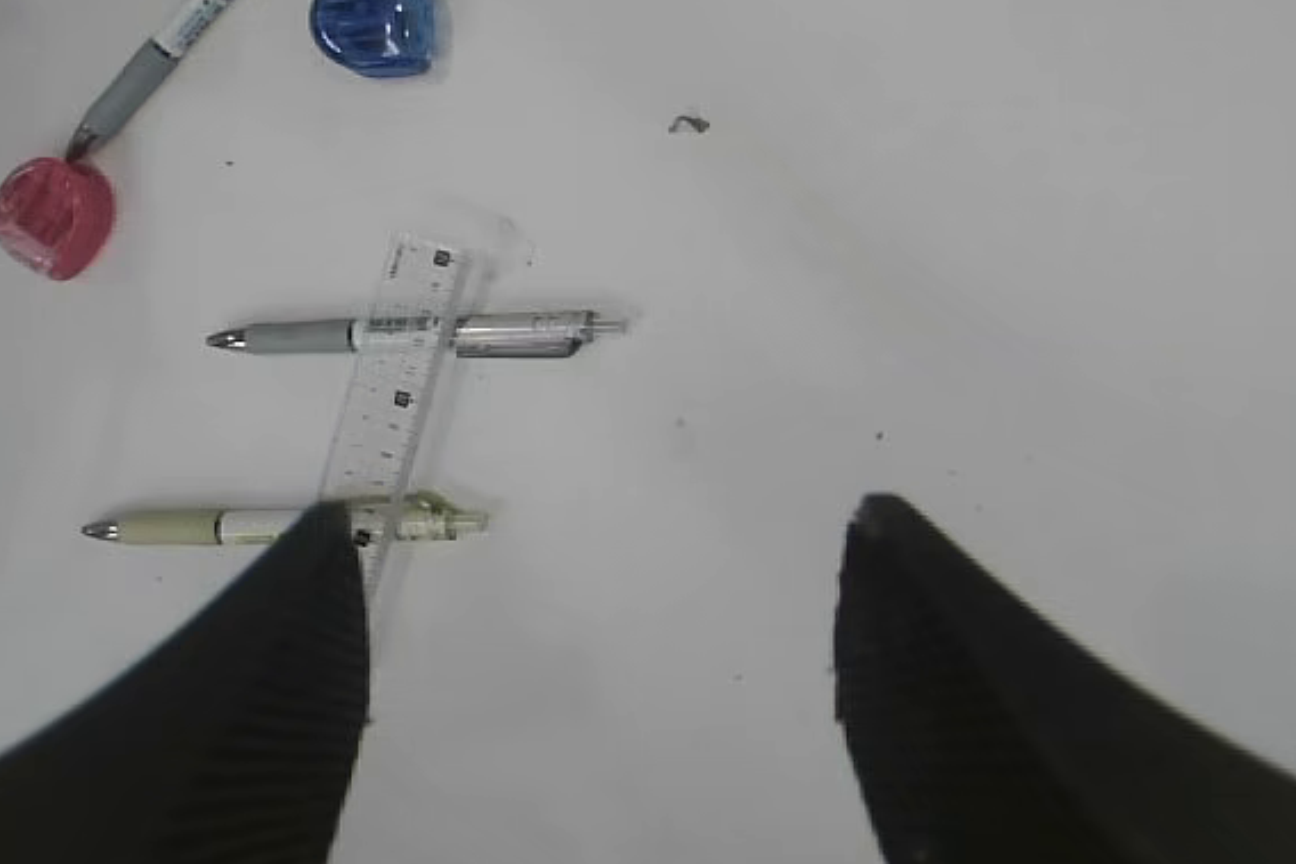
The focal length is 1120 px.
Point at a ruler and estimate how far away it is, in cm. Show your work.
Position in the image: (420, 288)
Edge pixels: (343, 407), (421, 430)
Apparent size = sqrt((421 - 343)^2 + (430 - 407)^2) = 81 px
Actual size: about 2.9 cm
Depth = focal length * actual size / apparent size = 1120 * 2.9 / 81 = 40.1 cm
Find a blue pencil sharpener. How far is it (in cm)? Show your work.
Position in the image: (375, 14)
Edge pixels: (311, 19), (434, 19)
Apparent size = 434 - 311 = 123 px
Actual size: about 4.2 cm
Depth = focal length * actual size / apparent size = 1120 * 4.2 / 123 = 38.2 cm
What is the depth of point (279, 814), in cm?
9.2
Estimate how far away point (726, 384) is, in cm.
37.6
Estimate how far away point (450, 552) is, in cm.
39.3
